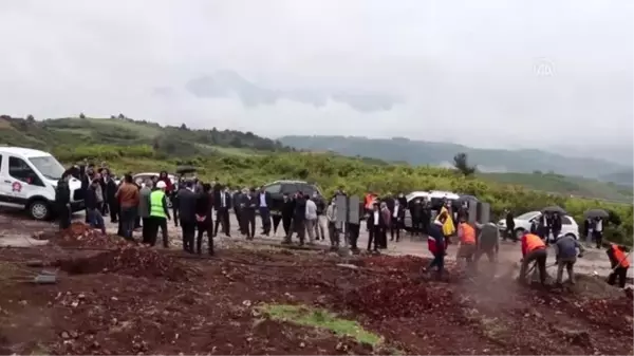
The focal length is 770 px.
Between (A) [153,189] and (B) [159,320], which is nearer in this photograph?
(B) [159,320]

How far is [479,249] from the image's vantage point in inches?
743

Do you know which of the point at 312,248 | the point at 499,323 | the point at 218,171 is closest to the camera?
the point at 499,323

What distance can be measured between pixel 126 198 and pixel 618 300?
38.3 ft

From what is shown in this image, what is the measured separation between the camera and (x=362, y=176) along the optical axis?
5466 cm

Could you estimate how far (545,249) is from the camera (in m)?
17.4

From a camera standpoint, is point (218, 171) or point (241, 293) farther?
point (218, 171)

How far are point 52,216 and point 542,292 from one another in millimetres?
14460

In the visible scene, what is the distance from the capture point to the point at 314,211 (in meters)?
22.4

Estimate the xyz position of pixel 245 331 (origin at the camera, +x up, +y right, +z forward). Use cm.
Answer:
(-230, -107, 1160)

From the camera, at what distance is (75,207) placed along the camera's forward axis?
77.5 ft

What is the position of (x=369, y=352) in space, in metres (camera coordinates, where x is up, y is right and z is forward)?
(-2.53, 0.76, 11.19)

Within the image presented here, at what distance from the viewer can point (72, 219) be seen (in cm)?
2433

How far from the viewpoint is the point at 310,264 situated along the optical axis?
18.6m

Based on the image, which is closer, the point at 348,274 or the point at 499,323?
the point at 499,323

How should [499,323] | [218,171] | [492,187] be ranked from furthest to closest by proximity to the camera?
[218,171] > [492,187] > [499,323]

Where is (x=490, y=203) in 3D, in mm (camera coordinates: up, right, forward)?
(-1408, 9650, 42844)

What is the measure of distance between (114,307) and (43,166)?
41.9 feet

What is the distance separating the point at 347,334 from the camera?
39.9 ft

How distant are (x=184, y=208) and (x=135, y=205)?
1.47 m

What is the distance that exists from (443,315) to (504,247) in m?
13.5

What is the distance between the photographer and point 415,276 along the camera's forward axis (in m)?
17.9

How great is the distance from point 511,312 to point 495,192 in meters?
32.3
